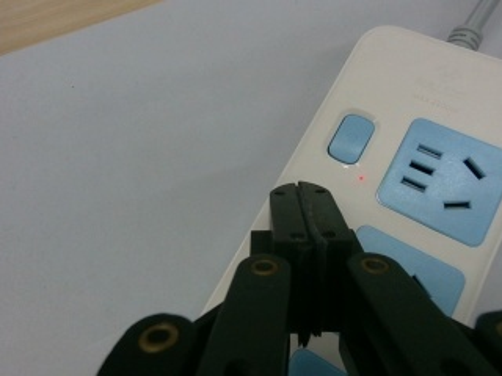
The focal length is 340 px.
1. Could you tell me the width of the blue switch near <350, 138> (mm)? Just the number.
12
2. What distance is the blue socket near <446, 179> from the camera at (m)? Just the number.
0.107
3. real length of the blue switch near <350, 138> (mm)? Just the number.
18
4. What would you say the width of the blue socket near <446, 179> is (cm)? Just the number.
3.3
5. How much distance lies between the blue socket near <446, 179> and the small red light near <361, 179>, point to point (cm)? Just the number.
2.6
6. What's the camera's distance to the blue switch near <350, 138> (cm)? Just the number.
11.7
